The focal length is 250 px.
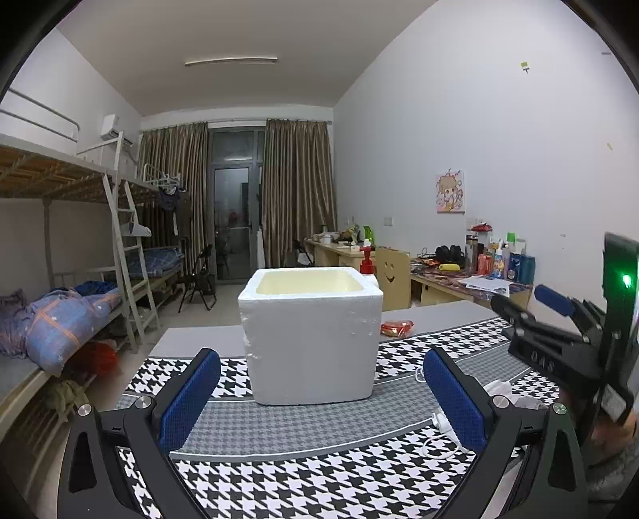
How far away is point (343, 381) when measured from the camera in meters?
0.306

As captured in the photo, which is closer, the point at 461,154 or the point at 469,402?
the point at 469,402

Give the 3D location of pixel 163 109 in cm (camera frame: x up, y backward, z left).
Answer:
(280.0, -272.7, 262.6)

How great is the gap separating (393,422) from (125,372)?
1941 millimetres

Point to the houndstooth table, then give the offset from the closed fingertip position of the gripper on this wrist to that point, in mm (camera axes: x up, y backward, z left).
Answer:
[304,487], offset (-173, -47, 17)

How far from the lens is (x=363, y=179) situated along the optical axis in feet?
9.419

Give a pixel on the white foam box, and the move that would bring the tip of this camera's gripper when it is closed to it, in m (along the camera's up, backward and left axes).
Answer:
(312, 335), offset (-0.033, -0.155, 0.011)

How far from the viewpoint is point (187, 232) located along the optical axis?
10.563 feet

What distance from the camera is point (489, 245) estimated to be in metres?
1.203

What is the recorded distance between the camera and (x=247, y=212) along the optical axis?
3.781 metres

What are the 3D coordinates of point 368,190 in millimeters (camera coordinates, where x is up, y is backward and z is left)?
(1049, -2769, -566)

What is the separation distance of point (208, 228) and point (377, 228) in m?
2.607

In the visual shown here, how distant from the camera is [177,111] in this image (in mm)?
2905

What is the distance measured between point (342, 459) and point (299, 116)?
4.421 metres

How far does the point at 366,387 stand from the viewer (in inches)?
12.37

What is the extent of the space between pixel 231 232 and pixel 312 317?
386.8 centimetres

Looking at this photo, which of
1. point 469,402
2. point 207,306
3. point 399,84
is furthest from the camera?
point 207,306

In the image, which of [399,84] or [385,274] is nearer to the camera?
[385,274]

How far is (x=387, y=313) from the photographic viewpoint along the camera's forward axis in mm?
661
